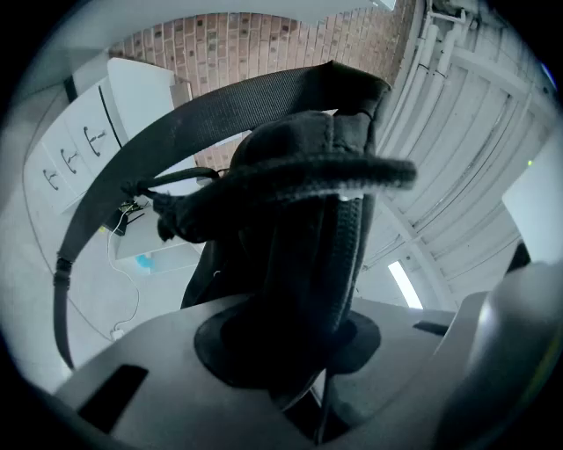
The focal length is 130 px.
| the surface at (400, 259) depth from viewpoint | 58.4in. |
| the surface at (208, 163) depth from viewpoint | 37.1in. |
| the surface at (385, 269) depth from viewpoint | 66.9in. |
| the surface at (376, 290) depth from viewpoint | 72.5in. |
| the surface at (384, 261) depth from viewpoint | 67.6in. |
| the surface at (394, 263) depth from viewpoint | 61.7in. |
